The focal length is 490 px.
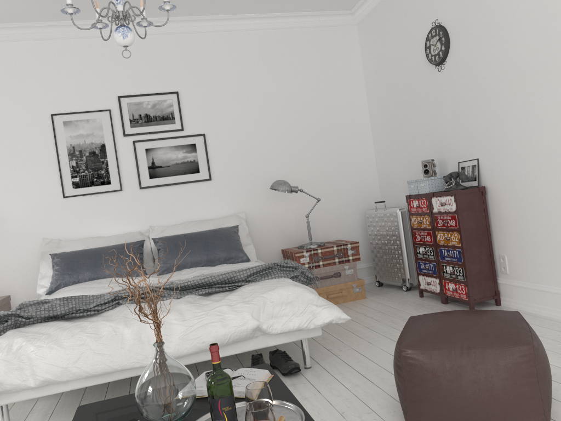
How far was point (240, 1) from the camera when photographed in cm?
475

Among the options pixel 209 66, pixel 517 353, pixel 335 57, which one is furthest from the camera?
pixel 335 57

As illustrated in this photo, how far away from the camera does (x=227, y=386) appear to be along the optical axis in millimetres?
1496

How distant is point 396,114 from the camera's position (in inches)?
194

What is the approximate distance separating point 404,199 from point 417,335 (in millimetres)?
3092

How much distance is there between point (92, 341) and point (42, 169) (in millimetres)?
2665

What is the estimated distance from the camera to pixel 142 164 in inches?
191

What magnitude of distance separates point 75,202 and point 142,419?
3.38 m

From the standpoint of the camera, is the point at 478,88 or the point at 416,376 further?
the point at 478,88

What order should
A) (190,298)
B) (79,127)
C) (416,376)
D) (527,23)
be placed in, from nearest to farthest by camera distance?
(416,376) → (190,298) → (527,23) → (79,127)

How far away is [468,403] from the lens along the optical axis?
1.86 metres

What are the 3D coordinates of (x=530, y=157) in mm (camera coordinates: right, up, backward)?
(1698, 359, -3298)

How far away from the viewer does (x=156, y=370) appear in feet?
5.46

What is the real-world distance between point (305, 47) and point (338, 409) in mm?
4048

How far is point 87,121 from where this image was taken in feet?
15.5

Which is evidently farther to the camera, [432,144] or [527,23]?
[432,144]

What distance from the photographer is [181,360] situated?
2697 mm

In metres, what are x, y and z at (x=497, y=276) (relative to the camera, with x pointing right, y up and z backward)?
(1.69, -0.51, -3.80)

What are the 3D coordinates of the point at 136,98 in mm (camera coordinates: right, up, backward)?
(-1443, 1120, -4856)

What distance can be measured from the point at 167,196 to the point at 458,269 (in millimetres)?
2841

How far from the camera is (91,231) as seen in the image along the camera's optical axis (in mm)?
4730

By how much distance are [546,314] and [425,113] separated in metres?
2.00

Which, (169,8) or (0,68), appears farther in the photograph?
(0,68)
